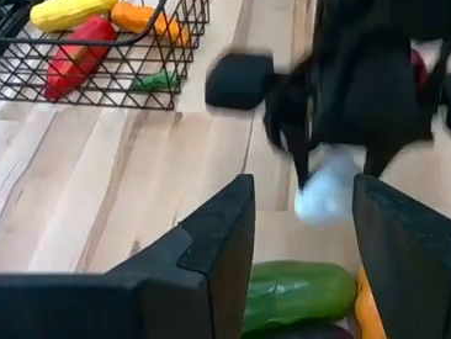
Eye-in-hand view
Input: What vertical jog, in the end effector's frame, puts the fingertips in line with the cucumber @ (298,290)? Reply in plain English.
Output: The TCP, moving up or down in the gripper's own frame to center on the cucumber @ (298,290), needs to go 14.8 centimeters down.
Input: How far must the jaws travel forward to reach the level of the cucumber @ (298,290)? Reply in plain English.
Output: The remaining forward travel before the fingers are even with the cucumber @ (298,290) is 12.1 centimeters.
